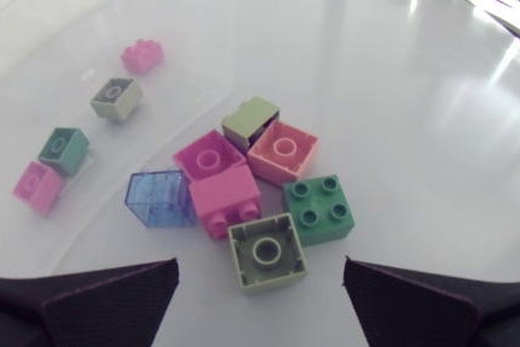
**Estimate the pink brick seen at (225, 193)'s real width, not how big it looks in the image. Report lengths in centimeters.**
3.1

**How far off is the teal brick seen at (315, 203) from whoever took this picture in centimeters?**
13.9

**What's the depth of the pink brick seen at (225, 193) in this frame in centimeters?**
13.0

